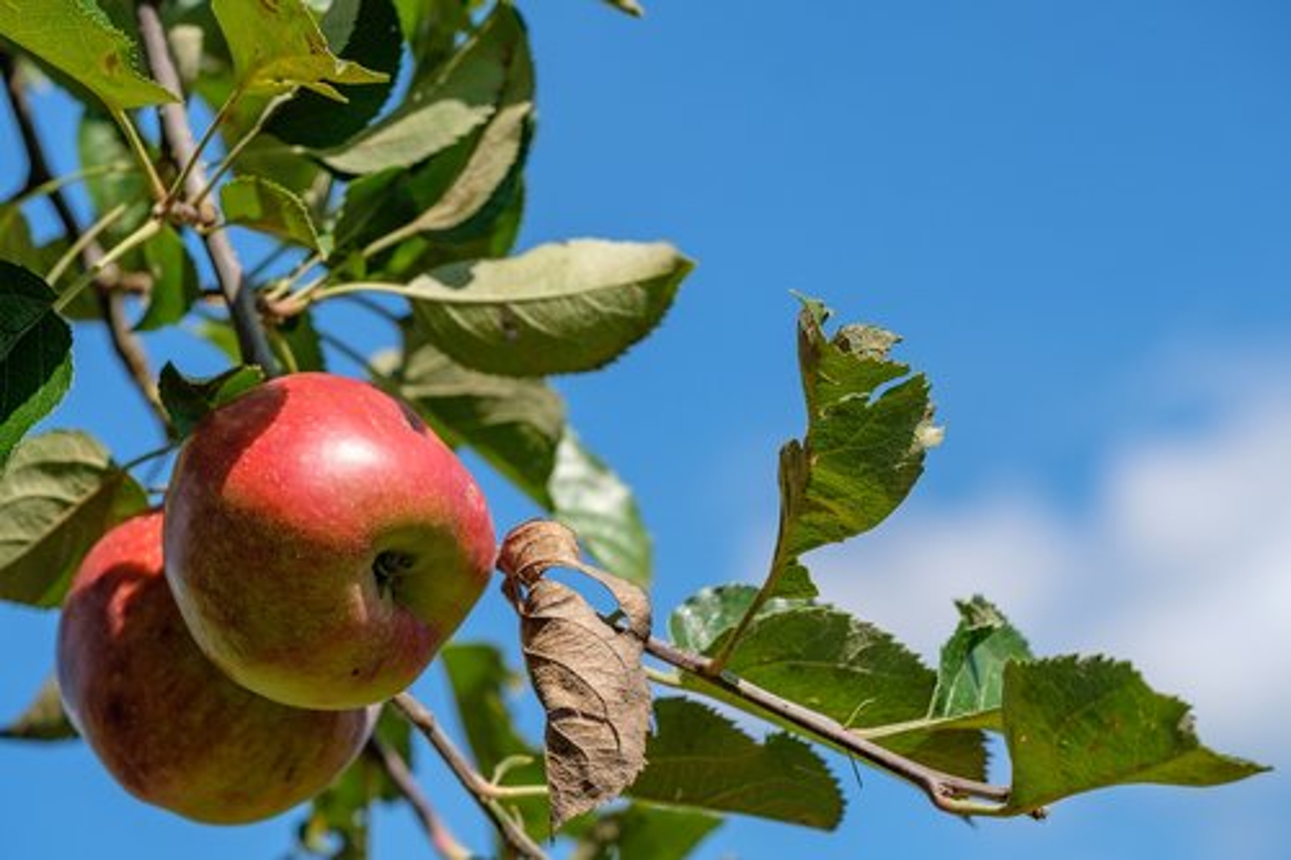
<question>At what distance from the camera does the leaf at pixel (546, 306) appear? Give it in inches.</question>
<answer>28.2 inches</answer>
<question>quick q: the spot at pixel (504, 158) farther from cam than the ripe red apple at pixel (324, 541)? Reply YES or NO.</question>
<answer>YES</answer>
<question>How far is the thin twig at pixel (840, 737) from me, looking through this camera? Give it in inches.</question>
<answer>23.2 inches</answer>
